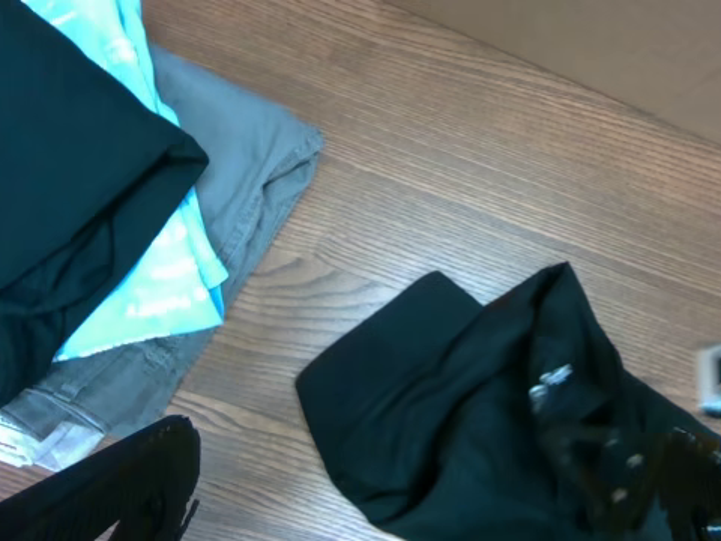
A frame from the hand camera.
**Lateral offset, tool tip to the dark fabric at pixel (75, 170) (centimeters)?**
Left: 18.5 cm

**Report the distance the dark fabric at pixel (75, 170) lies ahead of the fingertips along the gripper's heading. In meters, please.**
About 0.176 m

